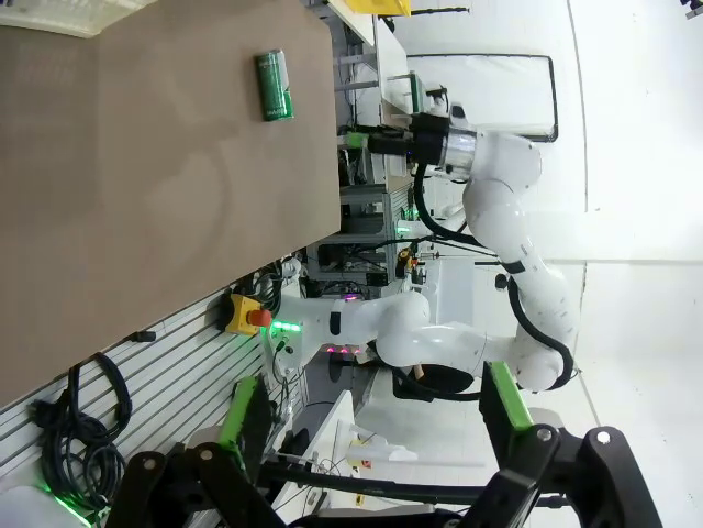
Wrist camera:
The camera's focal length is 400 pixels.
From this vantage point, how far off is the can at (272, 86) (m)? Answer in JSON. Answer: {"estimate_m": 0.660}
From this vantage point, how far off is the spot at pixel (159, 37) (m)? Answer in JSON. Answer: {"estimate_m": 0.416}
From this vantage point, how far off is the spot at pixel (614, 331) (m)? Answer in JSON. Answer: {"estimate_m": 3.997}
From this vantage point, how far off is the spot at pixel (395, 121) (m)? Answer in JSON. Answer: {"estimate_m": 2.635}
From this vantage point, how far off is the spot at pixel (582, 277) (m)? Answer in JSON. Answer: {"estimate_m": 3.997}
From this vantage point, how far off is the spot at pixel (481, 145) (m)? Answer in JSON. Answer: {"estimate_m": 0.621}
